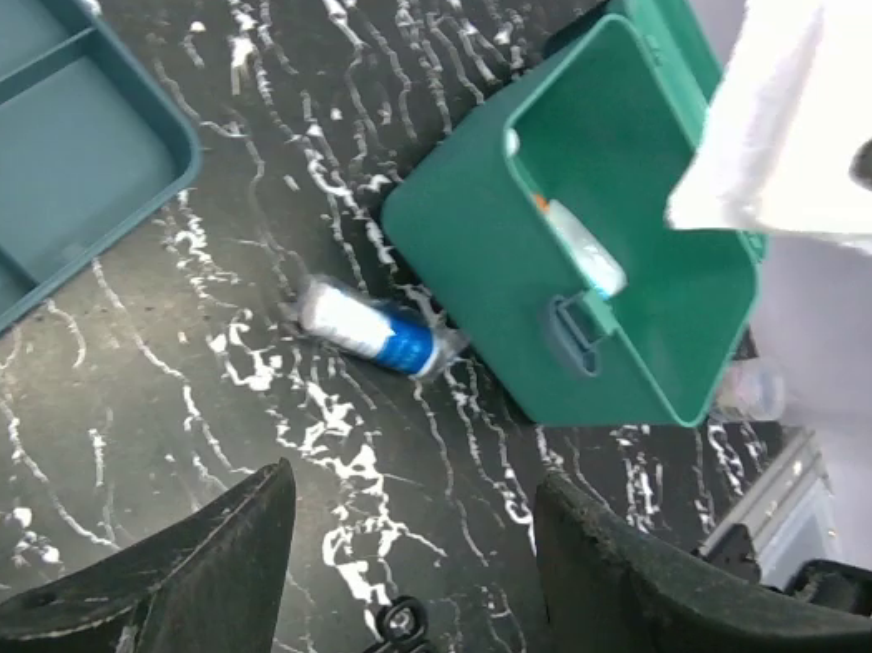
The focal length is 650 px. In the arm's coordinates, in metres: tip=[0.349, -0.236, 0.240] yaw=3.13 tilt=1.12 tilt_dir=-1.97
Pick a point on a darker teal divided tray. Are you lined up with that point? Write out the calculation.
Darker teal divided tray: at (40, 143)
Where the gripper would land, going straight down: (144, 475)
Error right in the picture ≈ -0.057 m
Error up in the picture ≈ 0.155 m
Picture right, in the arm's axes = (cos(yaw), sin(yaw)) = (cos(3.13), sin(3.13)) = (-1.000, 0.012)
Picture up, in the arm's axes = (-sin(yaw), cos(yaw)) = (-0.012, -1.000)
Move = error right × picture right + error up × picture up = -0.057 × (-1.000, 0.012) + 0.155 × (-0.012, -1.000) = (0.055, -0.156) m
New position = tip + move = (0.349, -0.236) + (0.055, -0.156) = (0.404, -0.392) m
Length of the move = √(0.055² + (-0.156)²) = 0.165 m
Lined up (within 0.02 m)? 0.165 ≥ 0.02, so no
